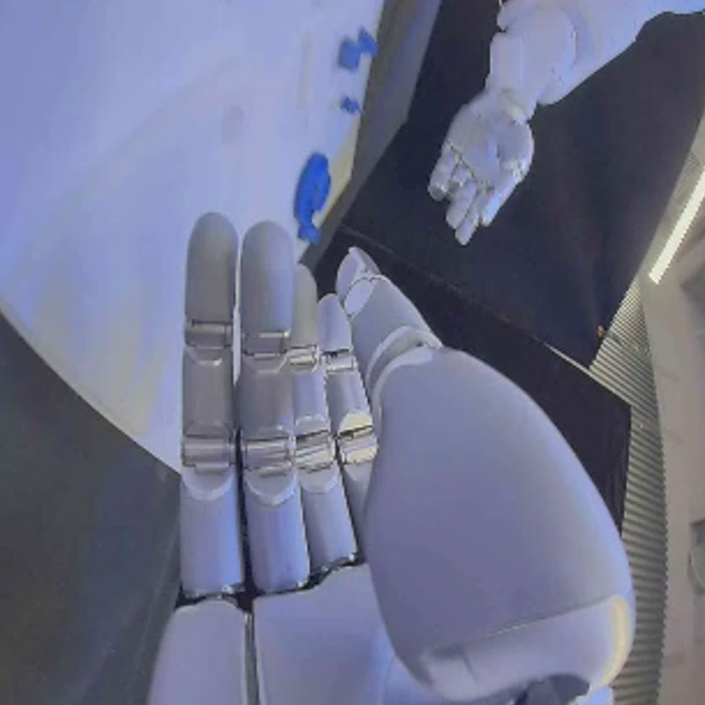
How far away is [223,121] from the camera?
0.512 feet

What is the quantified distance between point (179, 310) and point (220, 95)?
104 millimetres

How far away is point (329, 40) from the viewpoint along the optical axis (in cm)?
21.7

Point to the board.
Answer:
(79, 77)

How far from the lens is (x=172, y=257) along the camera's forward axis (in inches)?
6.28

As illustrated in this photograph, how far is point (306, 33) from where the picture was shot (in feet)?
0.613

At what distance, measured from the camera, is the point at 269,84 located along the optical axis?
0.181 m

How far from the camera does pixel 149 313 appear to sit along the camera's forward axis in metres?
0.155

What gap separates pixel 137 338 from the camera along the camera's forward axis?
150 mm

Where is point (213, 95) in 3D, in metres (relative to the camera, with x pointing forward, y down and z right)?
(0.140, -0.108, -0.078)

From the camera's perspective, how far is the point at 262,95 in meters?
0.180

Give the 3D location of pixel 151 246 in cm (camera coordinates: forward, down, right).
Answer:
(14.0, -4.3, -10.4)
